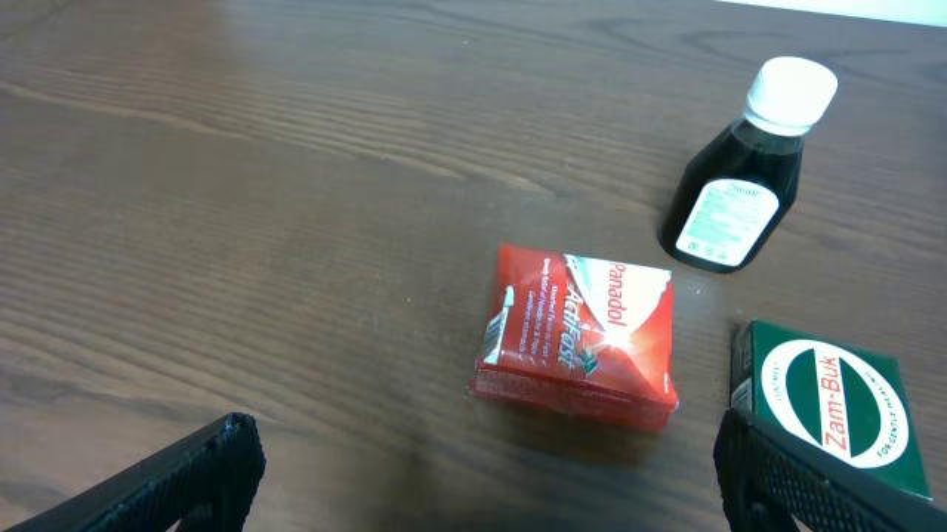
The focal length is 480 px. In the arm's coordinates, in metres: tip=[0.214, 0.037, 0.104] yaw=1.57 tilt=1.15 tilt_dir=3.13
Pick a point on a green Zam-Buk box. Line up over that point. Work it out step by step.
Green Zam-Buk box: pixel (817, 384)
Going straight down, the gripper lands: below the image
Error right in the image ≈ 0.146 m
Error up in the image ≈ 0.057 m
Image right, in the arm's axes = (cos(yaw), sin(yaw)) = (cos(1.57), sin(1.57)) = (0.001, 1.000)
Image up, in the arm's axes = (-sin(yaw), cos(yaw)) = (-1.000, 0.001)
Move = error right × image right + error up × image up = 0.146 × (0.001, 1.000) + 0.057 × (-1.000, 0.001) = (-0.057, 0.146) m
New position = tip + move = (0.214, 0.037) + (-0.057, 0.146) = (0.157, 0.183) m
Distance to move = √((-0.057)² + 0.146²) = 0.157 m
Already lined up (within 0.02 m)? 0.157 ≥ 0.02, so no
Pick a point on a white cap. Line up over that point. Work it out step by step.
White cap: pixel (793, 87)
Going straight down, the gripper lands: below the image
Error right in the image ≈ 0.130 m
Error up in the image ≈ 0.148 m
Image right, in the arm's axes = (cos(yaw), sin(yaw)) = (cos(1.57), sin(1.57)) = (0.001, 1.000)
Image up, in the arm's axes = (-sin(yaw), cos(yaw)) = (-1.000, 0.001)
Move = error right × image right + error up × image up = 0.130 × (0.001, 1.000) + 0.148 × (-1.000, 0.001) = (-0.148, 0.130) m
New position = tip + move = (0.214, 0.037) + (-0.148, 0.130) = (0.066, 0.167) m
Distance to move = √((-0.148)² + 0.130²) = 0.197 m
Already lined up (within 0.02 m)? 0.197 ≥ 0.02, so no
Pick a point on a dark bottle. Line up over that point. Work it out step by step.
Dark bottle: pixel (734, 197)
Going straight down, the gripper lands: below the image
Error right in the image ≈ 0.125 m
Error up in the image ≈ 0.140 m
Image right, in the arm's axes = (cos(yaw), sin(yaw)) = (cos(1.57), sin(1.57)) = (0.001, 1.000)
Image up, in the arm's axes = (-sin(yaw), cos(yaw)) = (-1.000, 0.001)
Move = error right × image right + error up × image up = 0.125 × (0.001, 1.000) + 0.140 × (-1.000, 0.001) = (-0.140, 0.125) m
New position = tip + move = (0.214, 0.037) + (-0.140, 0.125) = (0.074, 0.162) m
Distance to move = √((-0.140)² + 0.125²) = 0.188 m
Already lined up (within 0.02 m)? 0.188 ≥ 0.02, so no
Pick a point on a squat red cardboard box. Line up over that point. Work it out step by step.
Squat red cardboard box: pixel (573, 359)
Going straight down, the gripper lands: below the image
Error right in the image ≈ 0.043 m
Error up in the image ≈ 0.064 m
Image right, in the arm's axes = (cos(yaw), sin(yaw)) = (cos(1.57), sin(1.57)) = (0.001, 1.000)
Image up, in the arm's axes = (-sin(yaw), cos(yaw)) = (-1.000, 0.001)
Move = error right × image right + error up × image up = 0.043 × (0.001, 1.000) + 0.064 × (-1.000, 0.001) = (-0.064, 0.043) m
New position = tip + move = (0.214, 0.037) + (-0.064, 0.043) = (0.150, 0.080) m
Distance to move = √((-0.064)² + 0.043²) = 0.077 m
Already lined up (within 0.02 m)? 0.077 ≥ 0.02, so no
